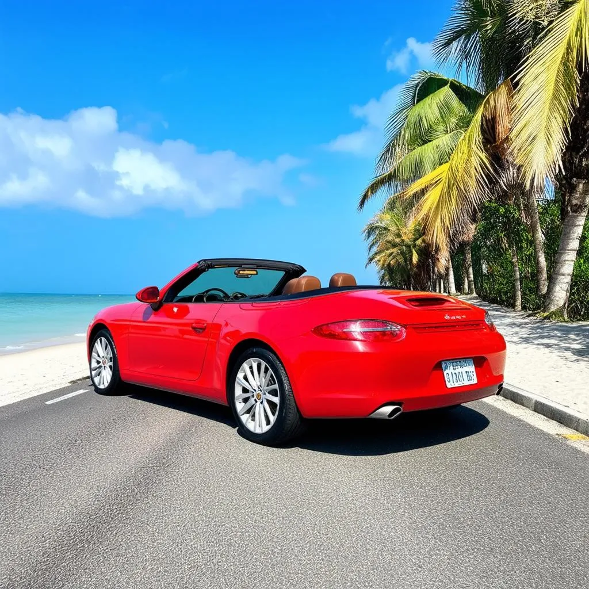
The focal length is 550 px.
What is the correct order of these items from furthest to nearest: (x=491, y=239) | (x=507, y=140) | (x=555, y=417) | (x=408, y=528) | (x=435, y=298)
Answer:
(x=491, y=239)
(x=507, y=140)
(x=555, y=417)
(x=435, y=298)
(x=408, y=528)

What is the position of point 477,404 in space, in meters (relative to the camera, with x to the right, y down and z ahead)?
(2.02, 1.22, 6.12)

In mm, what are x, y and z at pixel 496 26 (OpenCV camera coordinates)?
(5256, -6981, 14438)

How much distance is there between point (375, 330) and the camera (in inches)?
153

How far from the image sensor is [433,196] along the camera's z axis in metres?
13.7

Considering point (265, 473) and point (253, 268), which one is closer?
point (265, 473)

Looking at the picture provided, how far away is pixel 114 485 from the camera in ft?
11.5

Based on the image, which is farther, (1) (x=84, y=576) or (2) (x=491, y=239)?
(2) (x=491, y=239)

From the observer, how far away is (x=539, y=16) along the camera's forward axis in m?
12.9

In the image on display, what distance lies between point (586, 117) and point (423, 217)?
4.23m

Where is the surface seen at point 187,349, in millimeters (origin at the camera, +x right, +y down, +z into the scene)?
(-1006, 515, 5191)

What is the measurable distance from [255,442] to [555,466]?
2221 mm

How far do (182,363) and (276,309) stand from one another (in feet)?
4.54

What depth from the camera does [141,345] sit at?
19.3ft

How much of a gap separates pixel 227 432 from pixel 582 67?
10.1 metres

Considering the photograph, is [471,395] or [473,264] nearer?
[471,395]

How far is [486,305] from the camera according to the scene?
74.8ft

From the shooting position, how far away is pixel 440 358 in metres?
4.00

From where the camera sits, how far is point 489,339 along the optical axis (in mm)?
4465

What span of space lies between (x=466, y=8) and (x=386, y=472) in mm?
15999

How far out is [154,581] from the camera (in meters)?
2.34

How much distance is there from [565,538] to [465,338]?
173 cm

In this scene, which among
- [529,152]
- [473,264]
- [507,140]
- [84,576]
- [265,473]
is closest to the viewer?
[84,576]
